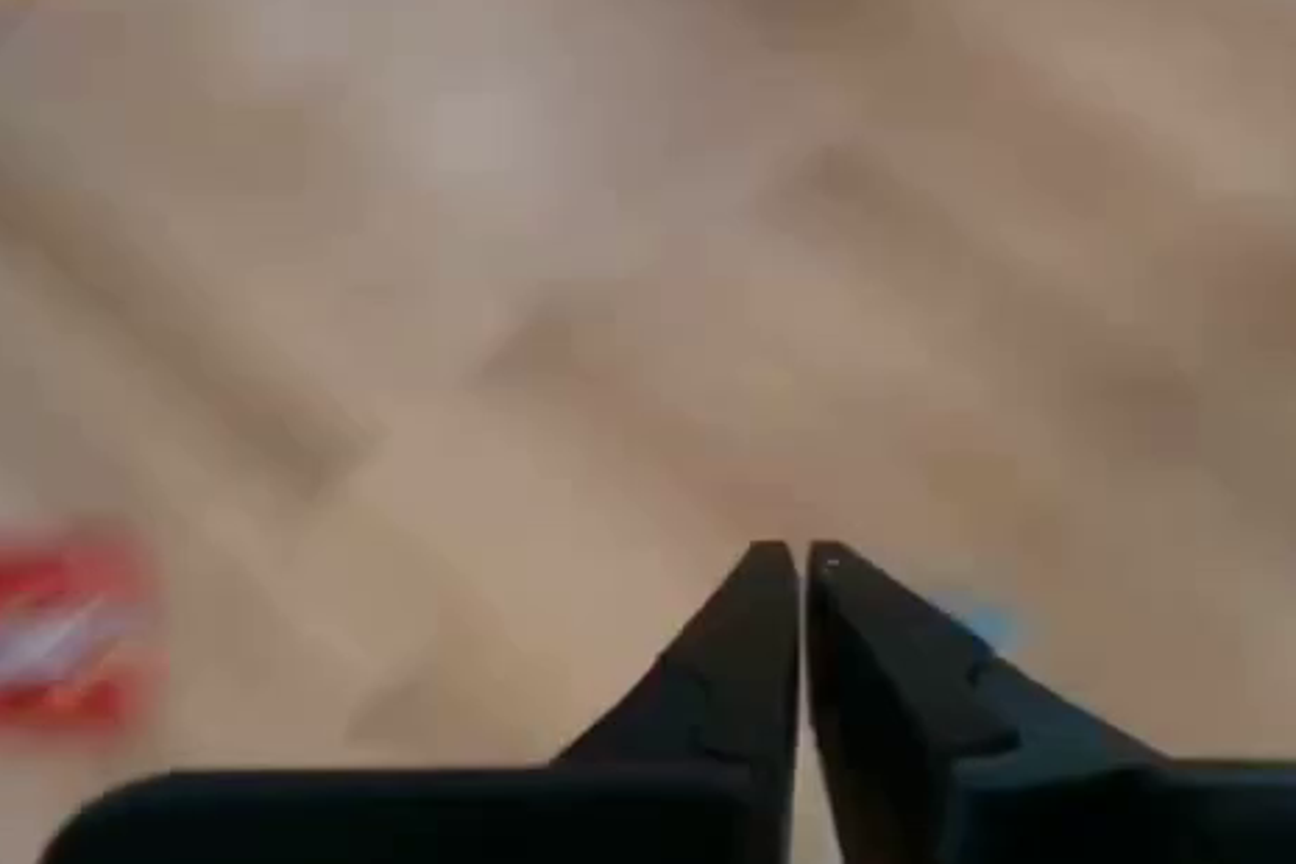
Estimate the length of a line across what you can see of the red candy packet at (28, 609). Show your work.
Physical span ~ 6.9 cm
Endpoints: (26, 538), (34, 730)
Span in the image = sqrt((34 - 26)**2 + (730 - 538)**2) = 192 px
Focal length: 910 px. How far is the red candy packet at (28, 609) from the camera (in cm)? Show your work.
Distance from the camera = focal length * physical span / span in the image = 910 * 6.9 / 192 = 32.7 cm
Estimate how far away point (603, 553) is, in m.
0.27
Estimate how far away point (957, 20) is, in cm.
23.6
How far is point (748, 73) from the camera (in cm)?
24.9
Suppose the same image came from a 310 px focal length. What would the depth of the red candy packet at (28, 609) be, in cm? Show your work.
Distance from the camera = focal length * physical span / span in the image = 310 * 6.9 / 192 = 11.1 cm
